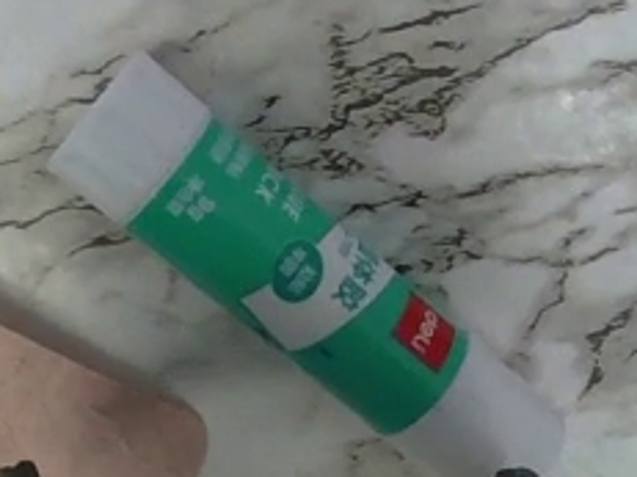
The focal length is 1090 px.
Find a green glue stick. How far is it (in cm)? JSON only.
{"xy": [150, 158], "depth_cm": 13.8}
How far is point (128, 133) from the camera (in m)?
0.14
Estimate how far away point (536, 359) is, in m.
0.17
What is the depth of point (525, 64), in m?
0.15
